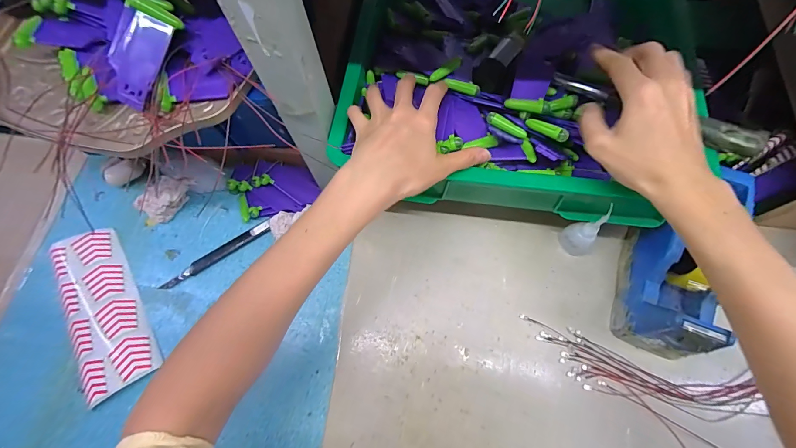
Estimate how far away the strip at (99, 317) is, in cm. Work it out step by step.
Edge pixels: (72, 236), (126, 385)
Actual size across the view ≈ 19.8 cm
Size in the image = sqrt((126 - 72)^2 + (385 - 236)^2) = 158 px
Focal length ≈ 350 px
Distance from the camera = focal length * actual size / size in the image = 350 * 19.8 / 158 = 43.9 cm
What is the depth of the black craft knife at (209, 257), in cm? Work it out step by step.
Edge pixels: (160, 289), (269, 223)
Actual size across the view ≈ 16.7 cm
Size in the image = sqrt((269 - 160)^2 + (289 - 223)^2) = 127 px
Distance from the camera = focal length * actual size / size in the image = 350 * 16.7 / 127 = 46.0 cm
